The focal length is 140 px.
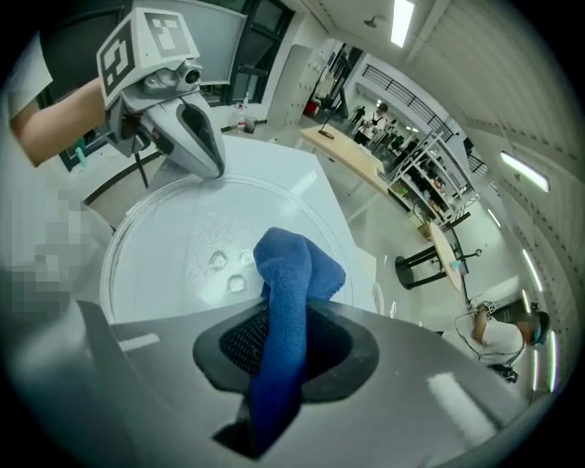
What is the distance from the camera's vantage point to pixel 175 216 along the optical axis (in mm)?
126

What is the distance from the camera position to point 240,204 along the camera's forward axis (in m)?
0.163

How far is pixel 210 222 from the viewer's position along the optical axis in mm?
138

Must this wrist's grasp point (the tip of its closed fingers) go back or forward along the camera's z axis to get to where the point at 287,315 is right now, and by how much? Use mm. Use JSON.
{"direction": "back", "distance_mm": 36}

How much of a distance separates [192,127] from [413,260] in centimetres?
243.3

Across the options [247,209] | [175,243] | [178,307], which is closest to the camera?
[178,307]

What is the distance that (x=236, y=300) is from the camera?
0.112 m

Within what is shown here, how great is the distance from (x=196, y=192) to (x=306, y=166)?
0.204m

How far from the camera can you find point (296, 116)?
274.3cm

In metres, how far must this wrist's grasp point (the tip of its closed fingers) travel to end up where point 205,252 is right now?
0.085

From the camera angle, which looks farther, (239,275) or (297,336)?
(239,275)

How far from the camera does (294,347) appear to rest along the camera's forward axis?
61 millimetres

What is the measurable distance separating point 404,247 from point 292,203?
295.5 cm

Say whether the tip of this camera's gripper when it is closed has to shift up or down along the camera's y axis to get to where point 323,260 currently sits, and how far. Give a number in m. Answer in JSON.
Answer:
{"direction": "up", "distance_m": 0.026}

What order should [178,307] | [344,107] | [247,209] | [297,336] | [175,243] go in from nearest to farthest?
[297,336], [178,307], [175,243], [247,209], [344,107]

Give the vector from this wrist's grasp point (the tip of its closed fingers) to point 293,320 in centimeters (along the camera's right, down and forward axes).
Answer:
(0.8, -0.1, -3.7)

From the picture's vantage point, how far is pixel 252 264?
13.4 centimetres

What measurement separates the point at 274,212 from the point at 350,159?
51.55 inches

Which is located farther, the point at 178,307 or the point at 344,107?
the point at 344,107

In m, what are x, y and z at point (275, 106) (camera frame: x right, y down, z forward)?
(-0.331, -2.581, 2.313)

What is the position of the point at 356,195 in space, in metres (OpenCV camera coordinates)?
(1.198, -0.622, 2.334)

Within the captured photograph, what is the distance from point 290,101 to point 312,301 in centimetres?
331.3

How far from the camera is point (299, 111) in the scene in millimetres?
2683

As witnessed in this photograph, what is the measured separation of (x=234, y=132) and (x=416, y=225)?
4.705 meters

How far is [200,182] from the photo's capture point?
157mm

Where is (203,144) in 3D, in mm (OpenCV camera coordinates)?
(-100, -96, 127)

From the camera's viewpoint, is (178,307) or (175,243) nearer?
(178,307)
